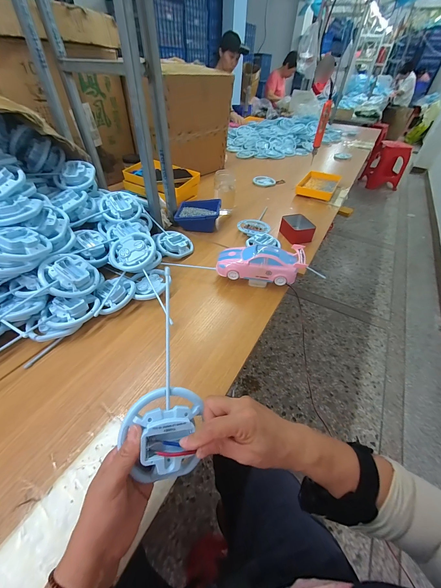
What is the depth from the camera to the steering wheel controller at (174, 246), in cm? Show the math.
Edge pixels: (156, 245), (193, 245)
Physical span across the view ~ 10.9 cm
Span in pixels = 193 - 156 = 37 px
Focal length ~ 240 px
Depth = focal length * physical span / span in pixels = 240 * 10.9 / 37 = 70.7 cm
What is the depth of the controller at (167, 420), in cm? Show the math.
Edge pixels: (167, 266), (155, 482)
Physical span across the view ~ 26.1 cm
Span in pixels = sqrt((167 - 155)**2 + (482 - 266)**2) = 216 px
Depth = focal length * physical span / span in pixels = 240 * 26.1 / 216 = 29.0 cm
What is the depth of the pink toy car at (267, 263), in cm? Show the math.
Edge pixels: (215, 266), (307, 265)
Physical span across the view ~ 22.5 cm
Span in pixels = sqrt((307 - 215)**2 + (266 - 265)**2) = 92 px
Depth = focal length * physical span / span in pixels = 240 * 22.5 / 92 = 58.7 cm
